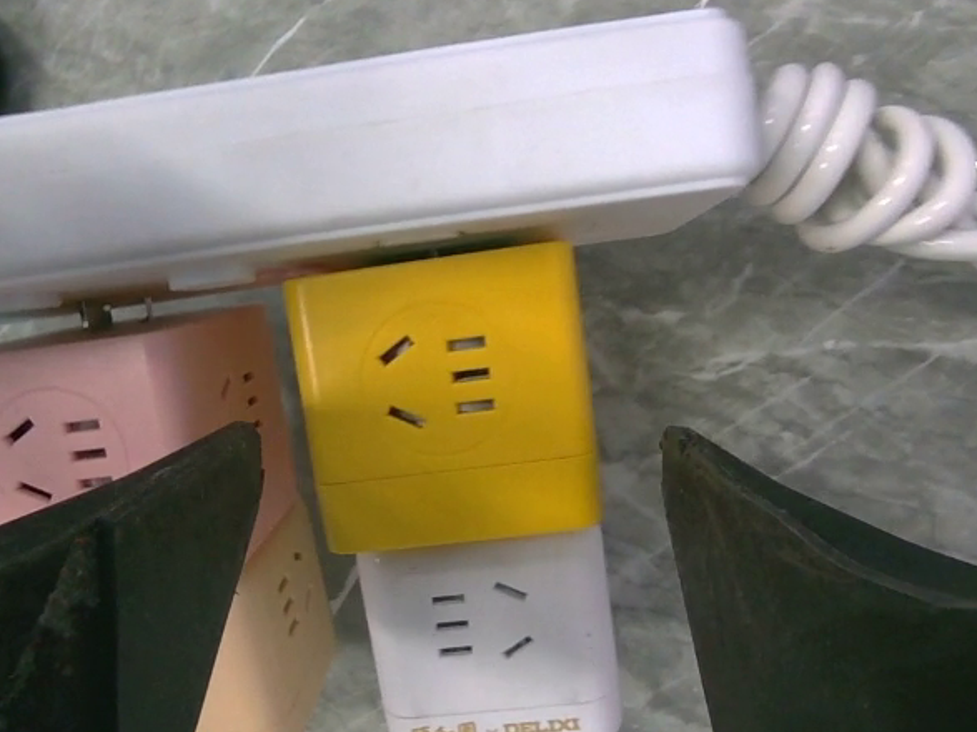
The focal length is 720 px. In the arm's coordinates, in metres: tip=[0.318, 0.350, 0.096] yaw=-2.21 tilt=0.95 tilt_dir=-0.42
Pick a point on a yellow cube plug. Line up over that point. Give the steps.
Yellow cube plug: pixel (435, 341)
Where the gripper would land: (457, 441)
Offset right in the picture ~ -0.003 m
Offset up in the picture ~ 0.020 m
Picture right, in the arm's axes = (cos(yaw), sin(yaw)) = (cos(-2.21), sin(-2.21)) = (-0.597, -0.803)
Picture up, in the arm's axes = (-sin(yaw), cos(yaw)) = (0.803, -0.597)
Move = offset right * picture right + offset up * picture up = -0.003 * (-0.597, -0.803) + 0.020 * (0.803, -0.597) = (0.018, -0.010) m
New position = tip + move = (0.318, 0.350) + (0.018, -0.010) = (0.336, 0.340) m
Distance to move = sqrt(0.018**2 + (-0.010)**2) = 0.021 m
Lined up to begin with (within 0.02 m)? 0.021 >= 0.02, so no
